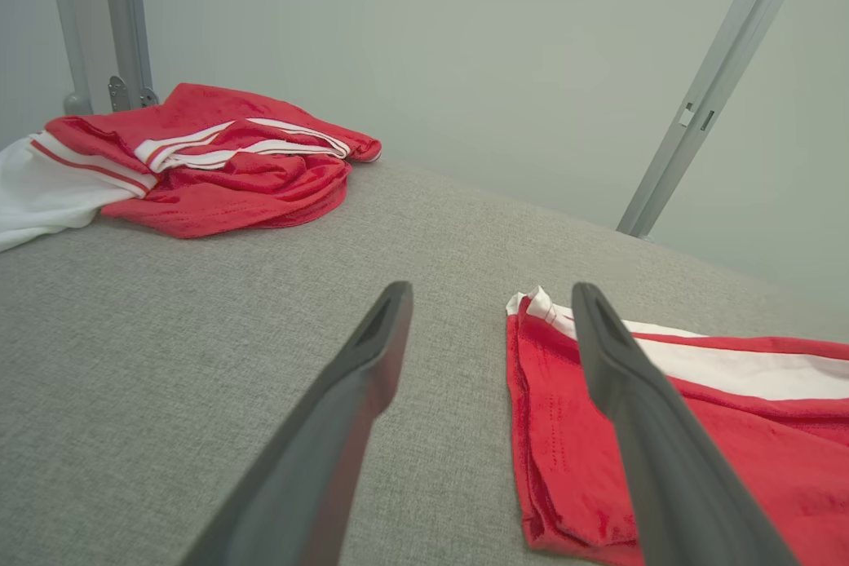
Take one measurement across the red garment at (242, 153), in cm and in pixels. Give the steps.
Actual size ≈ 23.1 cm
Edge pixels: (93, 172), (373, 138)
Size in the image = √((373 − 93)² + (172 − 138)²) = 282 px
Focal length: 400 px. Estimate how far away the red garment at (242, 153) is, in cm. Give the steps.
Depth = focal length × actual size ÷ size in the image = 400 × 23.1 ÷ 282 = 32.8 cm
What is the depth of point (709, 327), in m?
0.333
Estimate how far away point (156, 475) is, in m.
0.155
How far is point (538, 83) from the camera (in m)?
0.678
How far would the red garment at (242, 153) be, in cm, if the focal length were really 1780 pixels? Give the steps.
Depth = focal length × actual size ÷ size in the image = 1780 × 23.1 ÷ 282 = 145.8 cm
